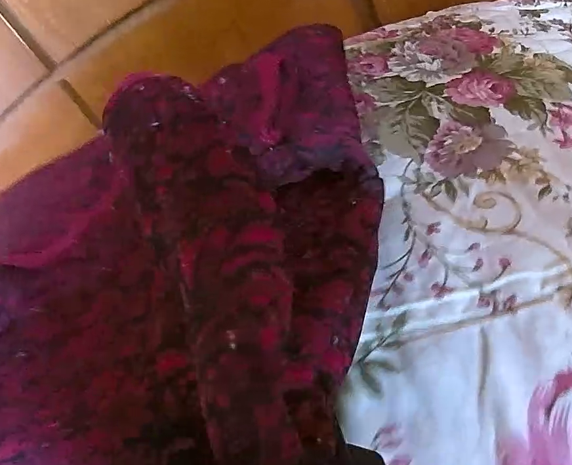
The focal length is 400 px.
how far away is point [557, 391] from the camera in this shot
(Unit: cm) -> It's about 10.9 centimeters away.
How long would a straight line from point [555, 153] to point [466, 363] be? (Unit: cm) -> Best guess: 14.3 centimeters.
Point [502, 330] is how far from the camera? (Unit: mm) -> 135 millimeters.
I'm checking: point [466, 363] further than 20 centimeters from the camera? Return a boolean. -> False
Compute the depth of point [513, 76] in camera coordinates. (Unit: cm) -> The camera is 25.5 centimeters from point [513, 76].
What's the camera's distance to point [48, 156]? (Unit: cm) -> It's roughly 54.2 centimeters from the lens.
